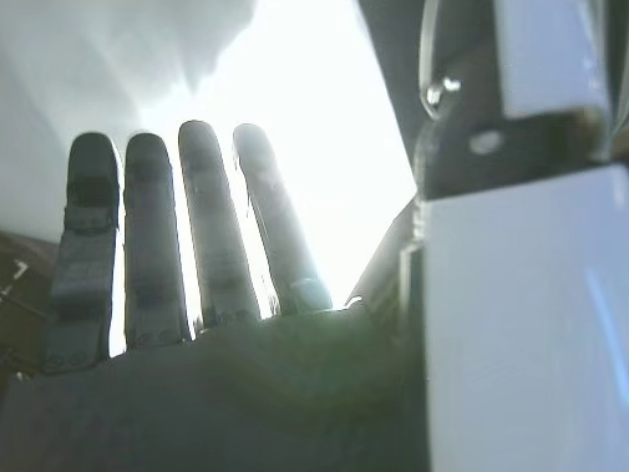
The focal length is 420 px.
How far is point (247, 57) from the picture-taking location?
19.04 inches

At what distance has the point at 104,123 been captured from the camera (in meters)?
0.417

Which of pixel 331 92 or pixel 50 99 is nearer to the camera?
pixel 50 99

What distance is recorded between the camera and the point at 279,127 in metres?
0.533

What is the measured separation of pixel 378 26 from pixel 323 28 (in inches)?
3.34

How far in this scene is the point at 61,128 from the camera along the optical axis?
39.7 cm

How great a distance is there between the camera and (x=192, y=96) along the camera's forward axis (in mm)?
459

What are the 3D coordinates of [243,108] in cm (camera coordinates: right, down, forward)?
(-8.2, -14.6, 49.7)

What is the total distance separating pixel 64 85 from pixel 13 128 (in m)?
0.059

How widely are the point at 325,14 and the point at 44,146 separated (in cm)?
35.1

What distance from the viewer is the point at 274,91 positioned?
51.6 centimetres

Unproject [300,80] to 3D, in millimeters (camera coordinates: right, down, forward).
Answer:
(-17, -191, 534)

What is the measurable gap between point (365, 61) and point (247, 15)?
18.5 centimetres

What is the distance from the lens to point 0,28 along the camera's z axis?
1.149 ft

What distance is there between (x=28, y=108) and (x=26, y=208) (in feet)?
0.301

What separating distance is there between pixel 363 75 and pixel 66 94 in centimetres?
36.7

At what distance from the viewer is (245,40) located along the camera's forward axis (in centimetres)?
47.7

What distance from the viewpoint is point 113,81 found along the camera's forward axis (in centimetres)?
41.1

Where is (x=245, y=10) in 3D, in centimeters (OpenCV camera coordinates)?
(-7.3, -24.1, 46.8)
